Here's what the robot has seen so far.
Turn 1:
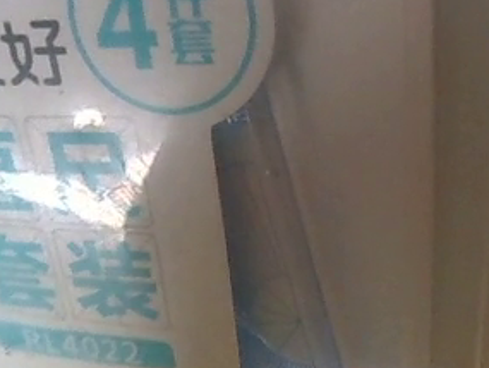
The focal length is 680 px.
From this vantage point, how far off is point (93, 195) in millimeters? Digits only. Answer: 87
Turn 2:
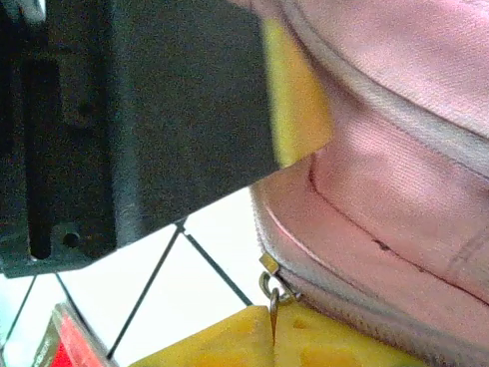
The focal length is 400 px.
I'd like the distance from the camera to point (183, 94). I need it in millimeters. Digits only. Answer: 79
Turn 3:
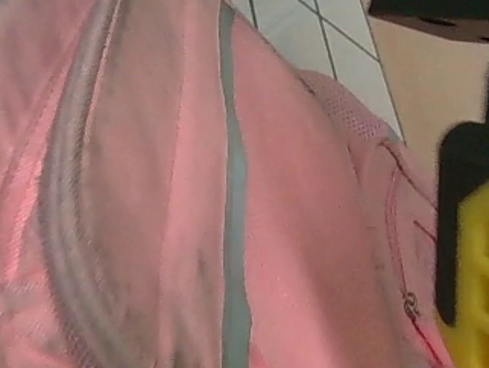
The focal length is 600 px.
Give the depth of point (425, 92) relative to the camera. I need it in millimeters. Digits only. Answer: 619
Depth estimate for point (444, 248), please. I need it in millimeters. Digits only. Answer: 113
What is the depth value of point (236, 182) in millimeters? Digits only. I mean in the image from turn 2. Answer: 84
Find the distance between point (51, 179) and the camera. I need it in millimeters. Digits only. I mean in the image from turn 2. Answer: 75
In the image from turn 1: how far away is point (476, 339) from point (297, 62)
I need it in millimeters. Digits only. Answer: 40
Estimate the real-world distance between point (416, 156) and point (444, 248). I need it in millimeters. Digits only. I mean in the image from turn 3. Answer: 503
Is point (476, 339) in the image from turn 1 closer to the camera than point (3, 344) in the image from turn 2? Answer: Yes.
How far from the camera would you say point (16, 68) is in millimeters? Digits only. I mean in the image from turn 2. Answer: 72
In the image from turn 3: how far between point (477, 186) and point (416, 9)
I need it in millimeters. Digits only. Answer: 32
